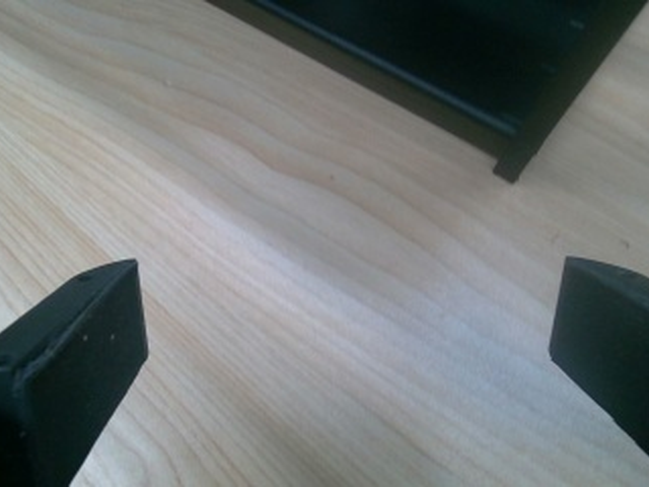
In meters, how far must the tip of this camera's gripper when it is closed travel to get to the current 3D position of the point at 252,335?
0.052

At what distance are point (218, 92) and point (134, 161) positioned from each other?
51 mm

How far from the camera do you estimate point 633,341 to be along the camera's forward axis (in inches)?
2.94

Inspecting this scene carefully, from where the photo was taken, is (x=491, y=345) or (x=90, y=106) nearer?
(x=491, y=345)

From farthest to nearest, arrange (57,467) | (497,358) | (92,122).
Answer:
(92,122)
(497,358)
(57,467)

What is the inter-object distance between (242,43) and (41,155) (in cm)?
10.8

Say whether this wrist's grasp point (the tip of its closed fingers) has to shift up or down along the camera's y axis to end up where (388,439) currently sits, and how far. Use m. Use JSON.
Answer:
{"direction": "down", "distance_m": 0.054}

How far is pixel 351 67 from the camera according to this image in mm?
208

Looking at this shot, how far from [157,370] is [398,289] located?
0.087m

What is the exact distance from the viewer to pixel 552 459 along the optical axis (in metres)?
0.137

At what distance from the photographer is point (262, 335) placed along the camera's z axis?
0.149m

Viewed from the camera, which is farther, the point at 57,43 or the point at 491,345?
the point at 57,43

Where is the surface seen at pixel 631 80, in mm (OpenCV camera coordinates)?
(153, -82, 225)

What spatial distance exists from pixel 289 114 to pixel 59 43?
12.3 cm

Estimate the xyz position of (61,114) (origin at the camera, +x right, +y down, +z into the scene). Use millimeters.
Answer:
(-116, -57, 188)

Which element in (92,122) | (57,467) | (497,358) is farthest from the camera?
(92,122)

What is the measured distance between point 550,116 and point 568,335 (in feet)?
0.309

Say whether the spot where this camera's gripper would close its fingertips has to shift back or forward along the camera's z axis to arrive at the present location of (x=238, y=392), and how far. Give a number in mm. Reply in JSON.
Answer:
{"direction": "forward", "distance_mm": 27}

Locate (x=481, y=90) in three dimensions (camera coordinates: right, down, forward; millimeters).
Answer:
(69, -67, 196)

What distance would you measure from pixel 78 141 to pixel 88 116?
14 mm

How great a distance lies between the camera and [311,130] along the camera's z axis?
0.635 feet

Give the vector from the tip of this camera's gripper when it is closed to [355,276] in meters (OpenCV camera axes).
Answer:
(0.007, 0.006, 0.049)

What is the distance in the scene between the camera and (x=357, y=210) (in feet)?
0.575

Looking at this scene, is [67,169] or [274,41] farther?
[274,41]

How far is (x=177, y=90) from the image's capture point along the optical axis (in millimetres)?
200

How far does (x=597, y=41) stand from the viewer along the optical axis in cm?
12.9

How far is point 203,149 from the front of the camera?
185mm
